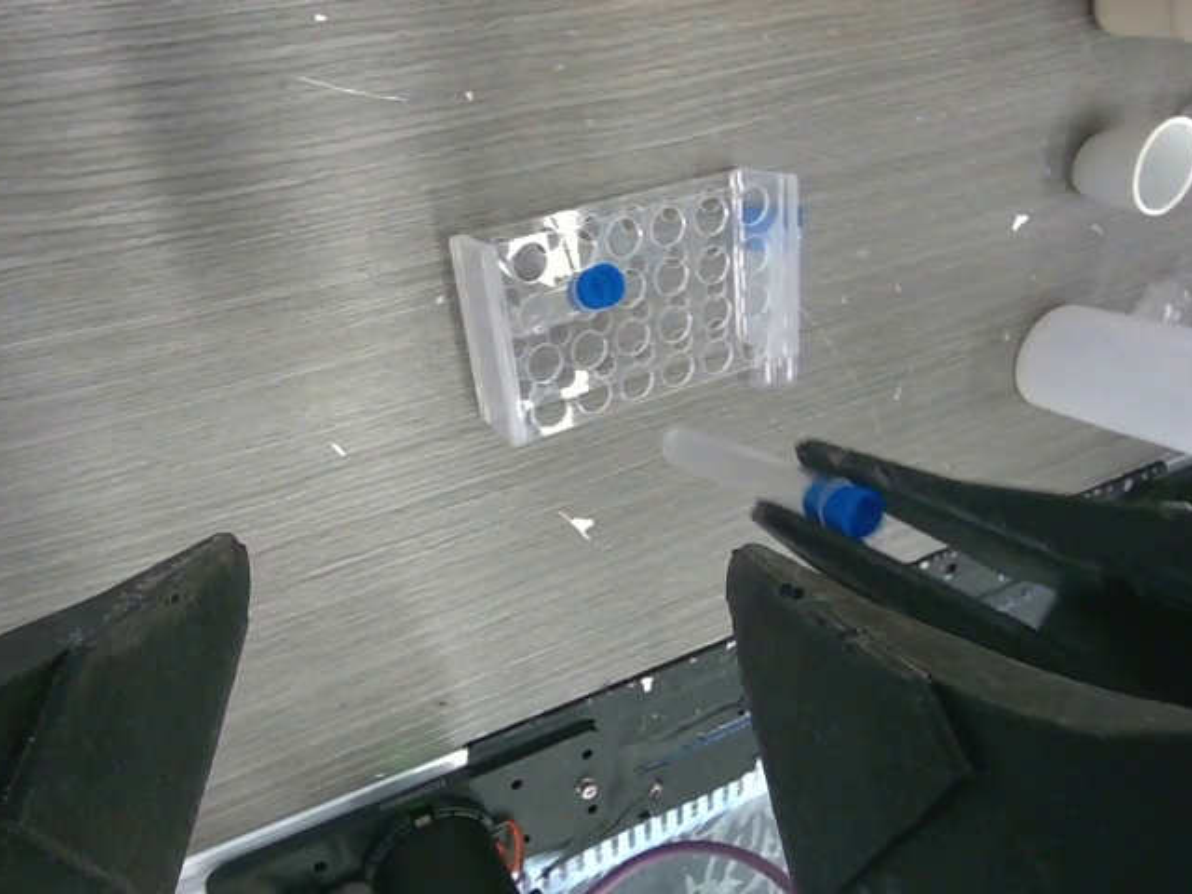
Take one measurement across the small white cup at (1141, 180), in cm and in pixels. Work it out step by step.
Actual size ≈ 4.5 cm
Edges: (1131, 127), (1148, 215)
Size in pixels = sqrt((1148 - 1131)^2 + (215 - 127)^2) = 90 px
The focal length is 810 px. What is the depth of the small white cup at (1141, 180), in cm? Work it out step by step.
Depth = focal length * actual size / size in pixels = 810 * 4.5 / 90 = 40.5 cm
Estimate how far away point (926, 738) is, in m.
0.080
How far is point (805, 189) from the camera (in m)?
0.353
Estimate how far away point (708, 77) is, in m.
0.316
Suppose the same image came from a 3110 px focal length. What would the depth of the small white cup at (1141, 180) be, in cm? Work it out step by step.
Depth = focal length * actual size / size in pixels = 3110 * 4.5 / 90 = 155.5 cm
